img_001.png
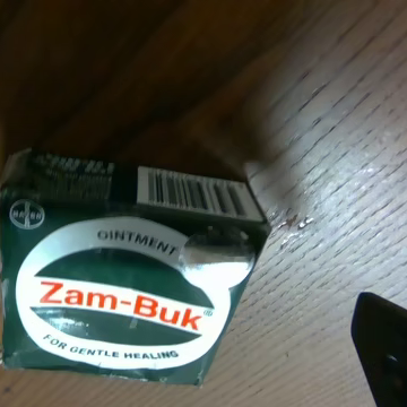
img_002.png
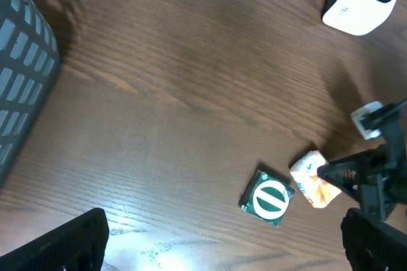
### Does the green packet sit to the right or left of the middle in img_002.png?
right

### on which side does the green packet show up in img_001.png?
left

